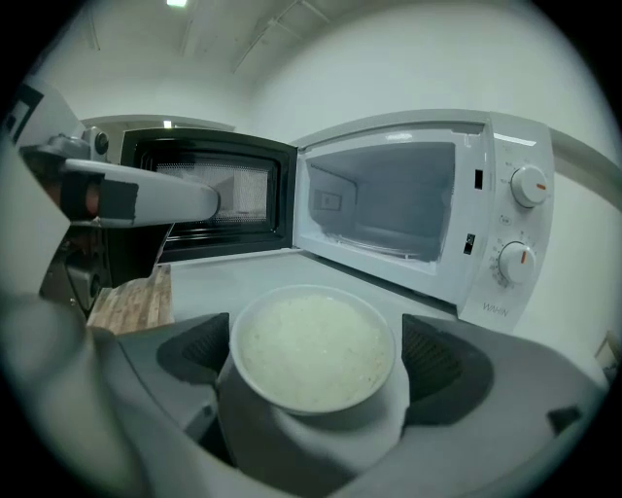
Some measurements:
What's the distance to the surface at column 333, row 193 from the camera position? Answer in a sentence. -> The surface at column 333, row 193 appears at a camera distance of 427 mm.
How far is the surface at column 346, row 116 from where the picture was taken? Answer in a sentence. -> Relative to the camera, the surface at column 346, row 116 sits at a depth of 748 mm.
I'd like to know which is nearer the camera: the surface at column 313, row 186 or the surface at column 299, row 120. Answer in a sentence. -> From the camera's viewpoint, the closer of the surface at column 313, row 186 and the surface at column 299, row 120 is the surface at column 313, row 186.
Which is further into the scene, the surface at column 334, row 134 or the surface at column 431, row 208? Answer in a sentence. -> Seen from the camera, of the surface at column 334, row 134 and the surface at column 431, row 208 the further one is the surface at column 431, row 208.
So how far away from us is the surface at column 206, row 154 in this picture? Answer in a sentence. -> Seen from the camera, the surface at column 206, row 154 lies at a depth of 194 mm.
